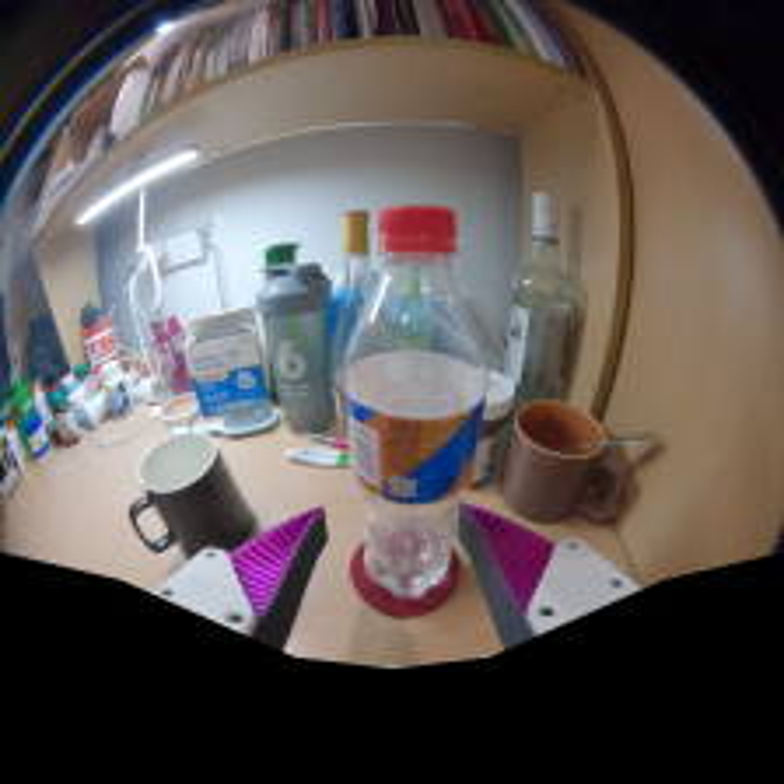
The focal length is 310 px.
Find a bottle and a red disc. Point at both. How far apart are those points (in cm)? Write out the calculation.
Bottle: at (414, 411), depth ~ 11.2 cm
Red disc: at (372, 593), depth ~ 20.7 cm
Gap in the image plane ~ 15.8 cm
Depth gap = 20.7 - 11.2 = 9.5 cm
Distance = sqrt(gap in the image plane**2 + depth gap**2) = sqrt(15.8**2 + 9.5**2) = 18.4 cm
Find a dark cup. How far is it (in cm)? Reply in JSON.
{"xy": [208, 509], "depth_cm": 21.0}
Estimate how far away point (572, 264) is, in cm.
31.3
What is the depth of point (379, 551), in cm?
17.3
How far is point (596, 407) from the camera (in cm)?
30.0
